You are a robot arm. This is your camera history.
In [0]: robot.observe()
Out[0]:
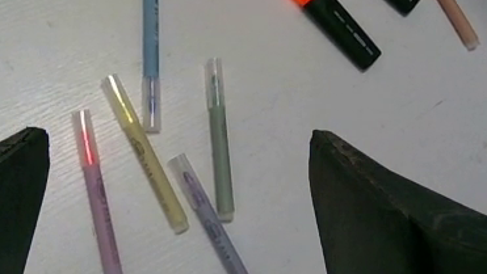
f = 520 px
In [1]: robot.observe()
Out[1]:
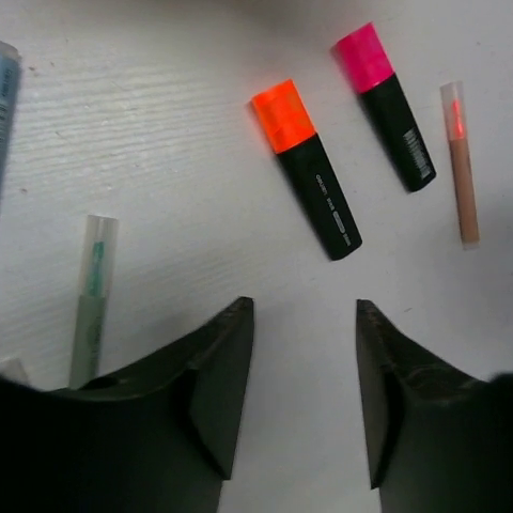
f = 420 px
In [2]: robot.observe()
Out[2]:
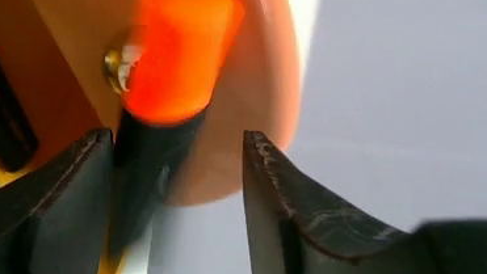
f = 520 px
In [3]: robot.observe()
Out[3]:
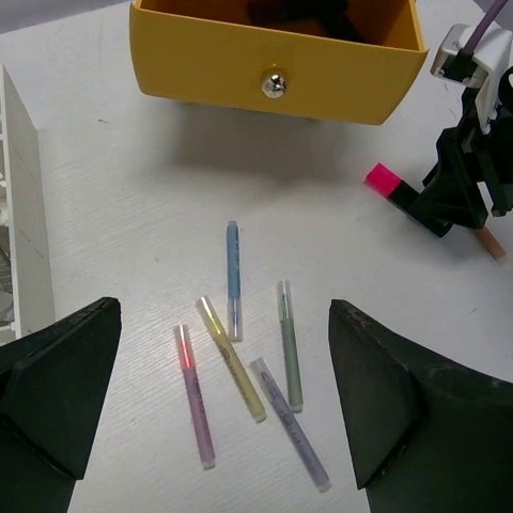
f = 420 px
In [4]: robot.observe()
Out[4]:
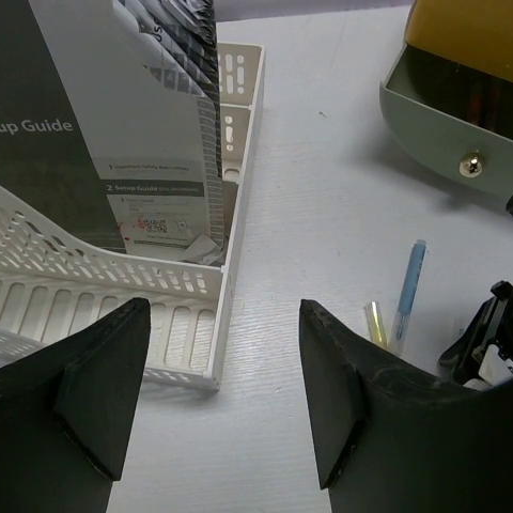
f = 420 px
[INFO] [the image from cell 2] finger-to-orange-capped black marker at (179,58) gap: 2.6 cm
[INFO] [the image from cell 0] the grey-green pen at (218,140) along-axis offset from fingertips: 12.2 cm
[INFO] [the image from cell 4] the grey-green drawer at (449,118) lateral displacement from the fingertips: 19.2 cm to the right
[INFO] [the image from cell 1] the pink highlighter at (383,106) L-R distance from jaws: 4.3 cm to the right
